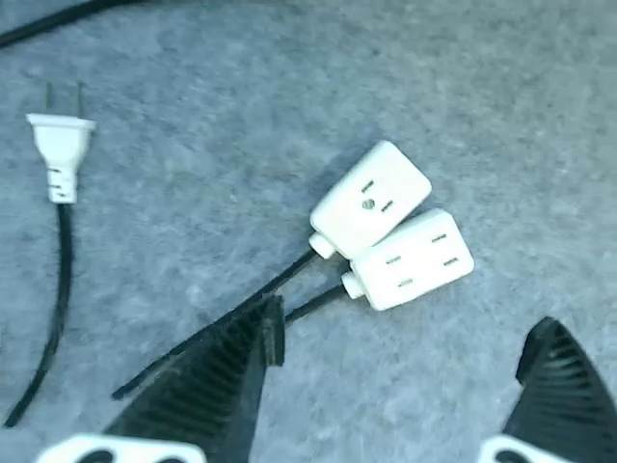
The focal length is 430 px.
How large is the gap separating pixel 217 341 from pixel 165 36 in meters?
0.146

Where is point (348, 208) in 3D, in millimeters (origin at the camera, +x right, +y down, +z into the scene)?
(13, -10, 187)

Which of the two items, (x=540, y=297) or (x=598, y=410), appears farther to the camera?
(x=540, y=297)

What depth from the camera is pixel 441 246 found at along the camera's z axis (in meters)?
0.189

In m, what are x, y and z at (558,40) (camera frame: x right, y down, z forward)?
(0.106, -0.085, 0.193)

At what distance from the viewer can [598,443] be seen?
7.7 cm

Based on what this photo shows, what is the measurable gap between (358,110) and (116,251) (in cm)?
13.0

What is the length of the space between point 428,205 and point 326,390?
0.344 feet

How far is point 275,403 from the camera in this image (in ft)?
0.723

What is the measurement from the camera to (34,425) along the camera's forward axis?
21.9cm

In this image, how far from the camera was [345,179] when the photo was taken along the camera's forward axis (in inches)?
7.35

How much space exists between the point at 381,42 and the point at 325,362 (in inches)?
5.97

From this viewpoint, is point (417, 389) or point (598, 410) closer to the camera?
point (598, 410)

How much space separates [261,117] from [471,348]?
0.491ft

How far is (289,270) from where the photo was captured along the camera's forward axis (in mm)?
206

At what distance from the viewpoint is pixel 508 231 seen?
207mm

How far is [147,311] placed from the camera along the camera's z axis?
21.0cm

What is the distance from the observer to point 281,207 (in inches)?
7.99

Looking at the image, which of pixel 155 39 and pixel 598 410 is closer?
pixel 598 410

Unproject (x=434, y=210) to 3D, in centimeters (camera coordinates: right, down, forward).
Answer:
(5.0, -0.9, 19.0)

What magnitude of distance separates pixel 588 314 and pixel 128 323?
0.732ft
